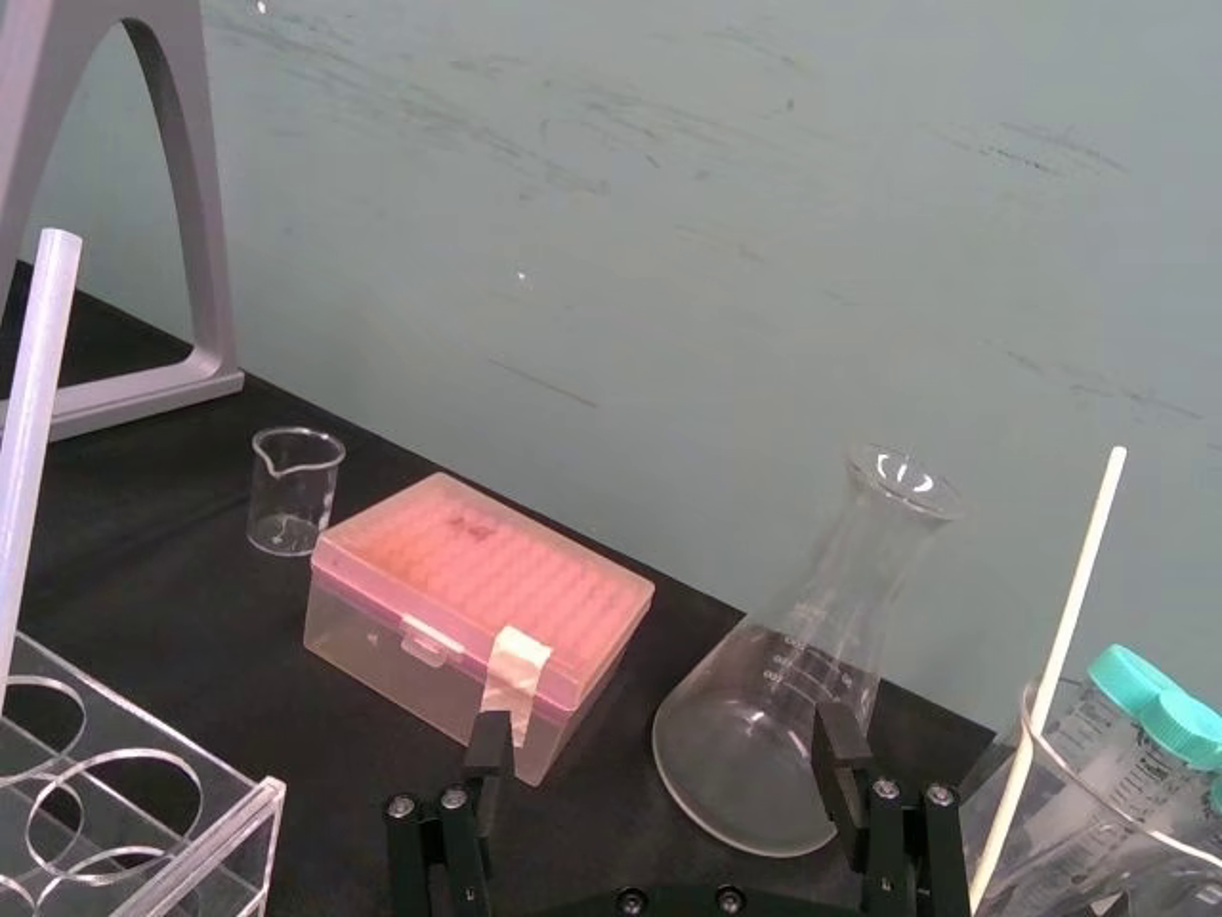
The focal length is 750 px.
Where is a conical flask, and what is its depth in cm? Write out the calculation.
Position in the image: (663, 755)
Edges: (721, 842), (867, 450)
Span in pixels = sqrt((867 - 721)^2 + (842 - 450)^2) = 418 px
Physical span: about 15.5 cm
Distance = focal length * physical span / span in pixels = 750 * 15.5 / 418 = 27.8 cm
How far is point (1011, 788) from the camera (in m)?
0.261
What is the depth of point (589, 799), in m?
0.283
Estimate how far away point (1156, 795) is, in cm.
24.4
